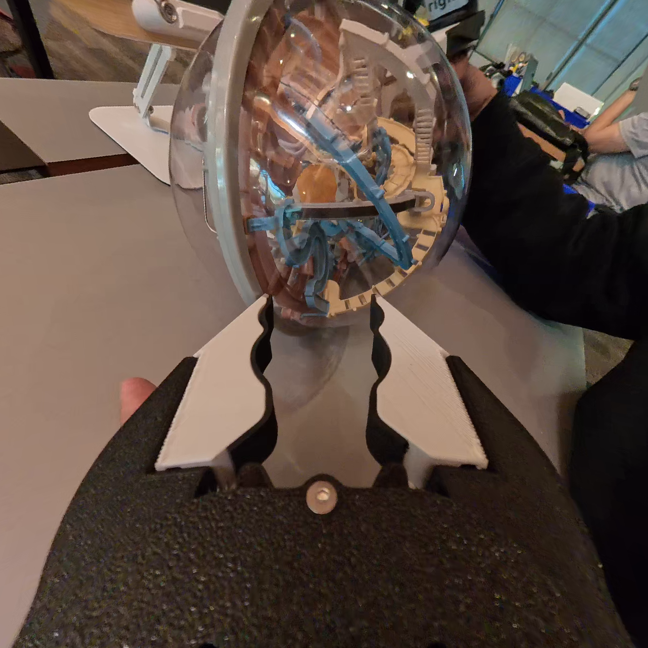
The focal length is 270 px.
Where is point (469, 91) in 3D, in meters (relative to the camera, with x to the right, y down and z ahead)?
(0.155, -0.248, 0.290)

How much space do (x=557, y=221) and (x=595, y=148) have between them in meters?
1.681

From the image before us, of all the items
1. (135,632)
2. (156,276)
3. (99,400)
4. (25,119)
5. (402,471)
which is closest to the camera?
(135,632)

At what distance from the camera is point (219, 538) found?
46mm

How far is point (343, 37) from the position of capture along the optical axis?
0.123 meters

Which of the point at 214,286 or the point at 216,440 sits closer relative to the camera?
the point at 216,440

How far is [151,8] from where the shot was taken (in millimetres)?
186

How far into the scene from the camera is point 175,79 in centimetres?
184.0

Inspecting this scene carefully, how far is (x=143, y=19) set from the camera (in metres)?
0.191

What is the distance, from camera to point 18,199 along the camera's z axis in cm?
22.6

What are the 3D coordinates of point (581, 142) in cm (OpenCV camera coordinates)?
(126.2, -89.1, 133.5)

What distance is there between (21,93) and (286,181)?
410 mm

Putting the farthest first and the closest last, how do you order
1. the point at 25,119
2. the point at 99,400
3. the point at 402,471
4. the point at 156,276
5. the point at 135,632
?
the point at 25,119 > the point at 156,276 > the point at 99,400 > the point at 402,471 > the point at 135,632

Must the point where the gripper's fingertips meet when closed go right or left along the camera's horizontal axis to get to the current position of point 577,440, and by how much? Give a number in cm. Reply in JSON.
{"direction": "right", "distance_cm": 26.9}

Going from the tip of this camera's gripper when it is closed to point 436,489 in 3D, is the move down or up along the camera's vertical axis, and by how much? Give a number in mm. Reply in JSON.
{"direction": "down", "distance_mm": 52}

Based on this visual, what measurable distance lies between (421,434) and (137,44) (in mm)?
3267

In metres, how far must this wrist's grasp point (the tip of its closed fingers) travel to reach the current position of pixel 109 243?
0.208

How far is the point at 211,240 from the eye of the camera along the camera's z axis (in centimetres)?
18.2

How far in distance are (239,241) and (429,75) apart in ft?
0.434

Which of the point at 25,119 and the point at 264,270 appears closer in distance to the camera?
the point at 264,270

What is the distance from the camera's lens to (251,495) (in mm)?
52

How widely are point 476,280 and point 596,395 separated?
198mm

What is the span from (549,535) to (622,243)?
15.36 inches

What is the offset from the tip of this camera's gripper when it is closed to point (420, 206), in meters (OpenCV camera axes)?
(0.055, -0.052, 0.001)

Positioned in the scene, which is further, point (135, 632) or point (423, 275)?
point (423, 275)

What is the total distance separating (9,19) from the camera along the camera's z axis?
1560mm

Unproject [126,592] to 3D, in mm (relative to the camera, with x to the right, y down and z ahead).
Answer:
(-30, 40, 41)
